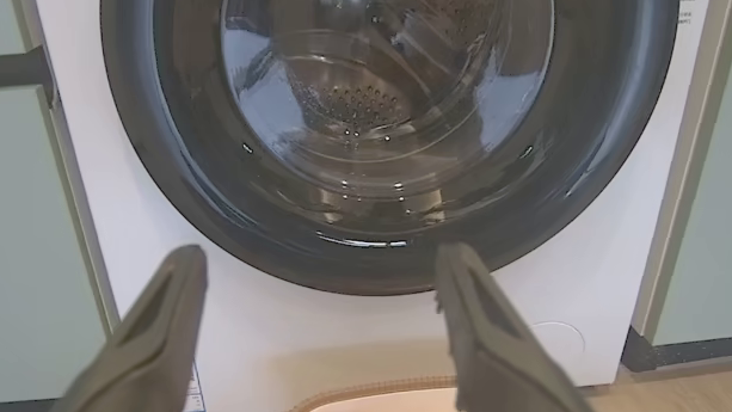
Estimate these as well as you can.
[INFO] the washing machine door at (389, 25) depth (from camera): 0.52 meters
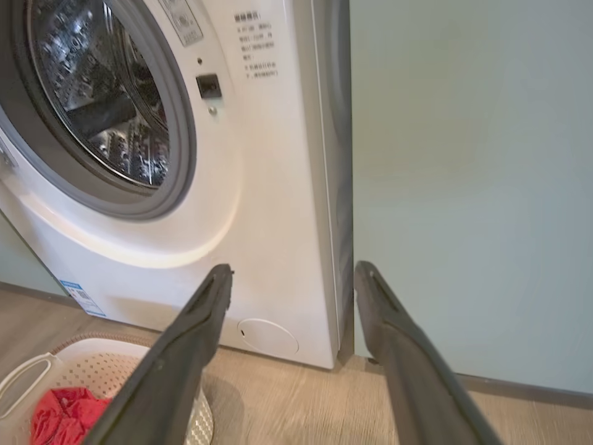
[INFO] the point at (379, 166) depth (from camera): 0.27 meters
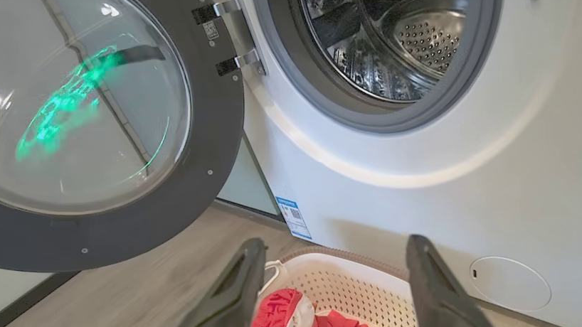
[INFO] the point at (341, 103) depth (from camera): 0.51 meters
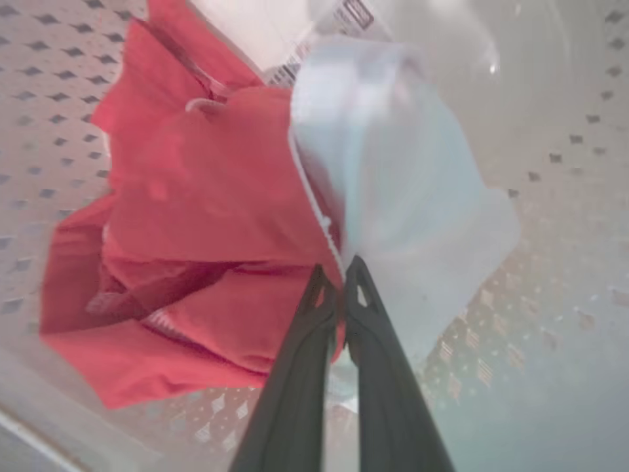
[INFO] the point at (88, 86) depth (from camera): 0.14 meters
